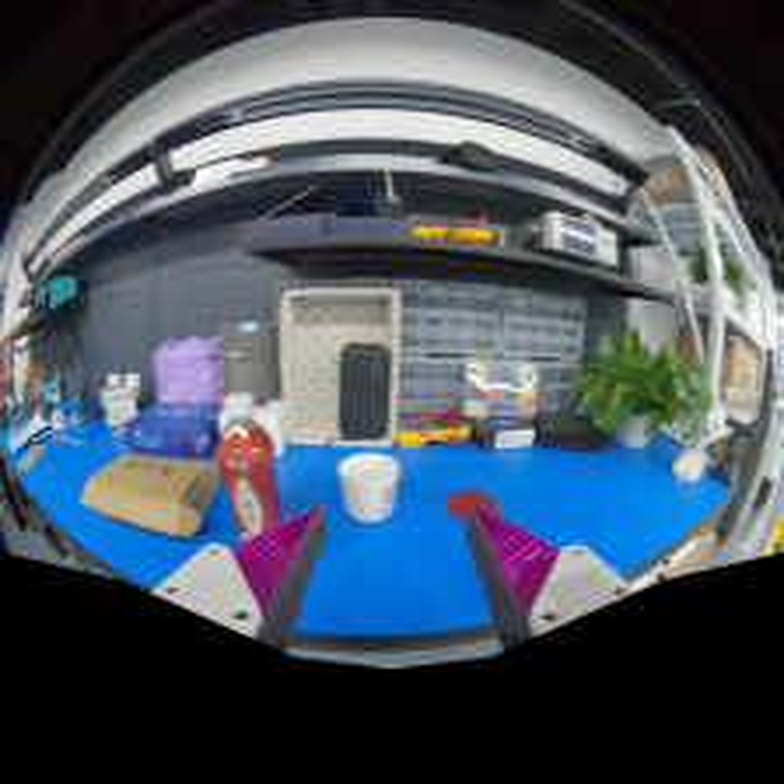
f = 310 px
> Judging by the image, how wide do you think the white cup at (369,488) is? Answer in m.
0.08 m
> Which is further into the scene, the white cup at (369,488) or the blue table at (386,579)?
the white cup
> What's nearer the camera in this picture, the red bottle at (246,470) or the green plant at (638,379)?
the red bottle
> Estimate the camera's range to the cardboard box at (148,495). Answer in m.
0.32 m
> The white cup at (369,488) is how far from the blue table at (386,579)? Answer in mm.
129 mm
